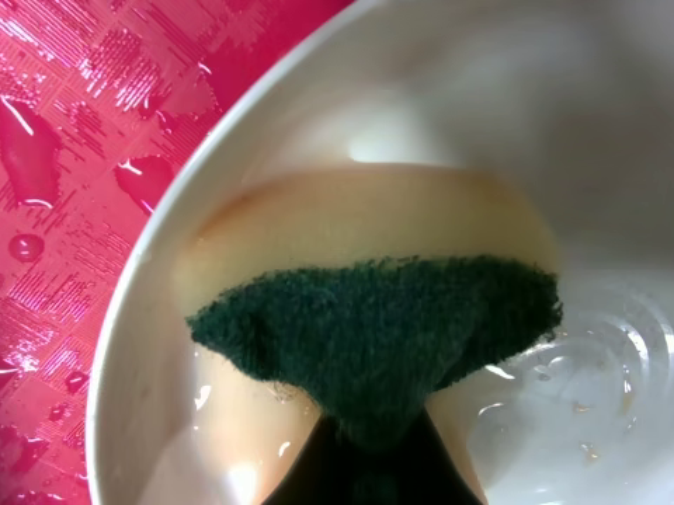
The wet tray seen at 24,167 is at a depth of eight centimetres.
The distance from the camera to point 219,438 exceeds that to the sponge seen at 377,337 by three centimetres.
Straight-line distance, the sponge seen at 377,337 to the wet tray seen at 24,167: six centimetres.
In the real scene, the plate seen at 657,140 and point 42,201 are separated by eleven centimetres, point to point.
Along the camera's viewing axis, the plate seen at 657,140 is eight centimetres out.
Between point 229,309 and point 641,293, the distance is eight centimetres.
